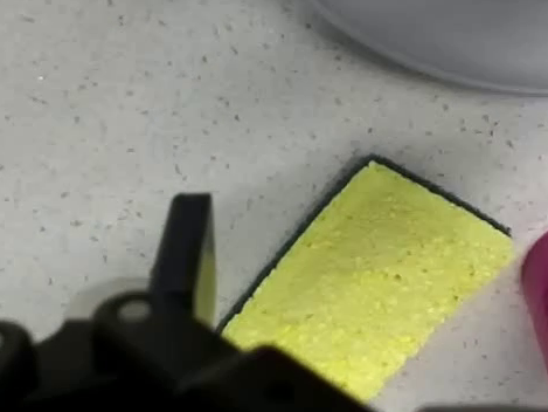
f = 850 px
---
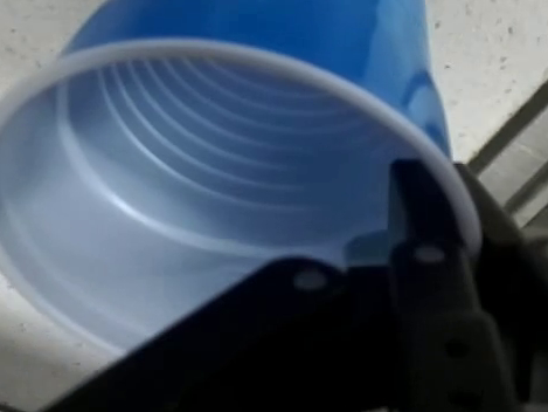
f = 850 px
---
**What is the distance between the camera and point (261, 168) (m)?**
0.207 m

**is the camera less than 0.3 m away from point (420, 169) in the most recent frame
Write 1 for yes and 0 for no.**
1

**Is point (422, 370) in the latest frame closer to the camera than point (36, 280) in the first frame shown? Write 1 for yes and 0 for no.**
1

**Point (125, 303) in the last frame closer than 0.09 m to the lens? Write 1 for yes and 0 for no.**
0

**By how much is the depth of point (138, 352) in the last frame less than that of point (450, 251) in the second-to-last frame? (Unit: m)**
0.212 m

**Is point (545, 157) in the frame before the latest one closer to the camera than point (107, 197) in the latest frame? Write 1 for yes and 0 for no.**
0

